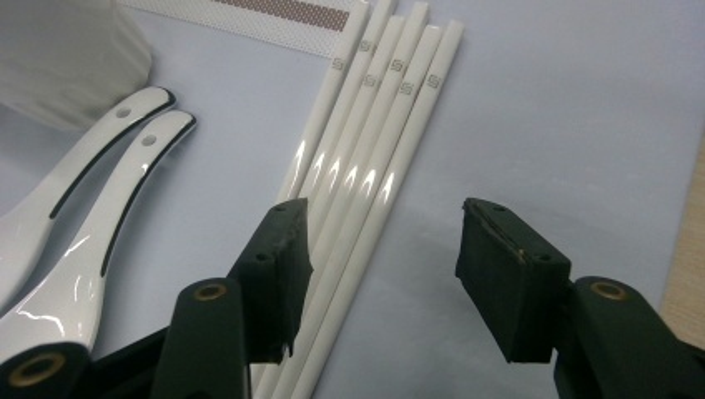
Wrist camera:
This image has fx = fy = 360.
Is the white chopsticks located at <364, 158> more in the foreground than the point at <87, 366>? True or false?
false
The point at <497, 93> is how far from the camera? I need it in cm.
about 14.3 centimeters
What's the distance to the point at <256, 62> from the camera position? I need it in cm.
about 16.4 centimeters
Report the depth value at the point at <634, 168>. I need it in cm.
about 12.7 centimeters
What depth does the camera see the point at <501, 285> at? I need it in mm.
about 78 millimeters
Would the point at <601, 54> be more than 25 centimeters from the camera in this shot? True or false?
false
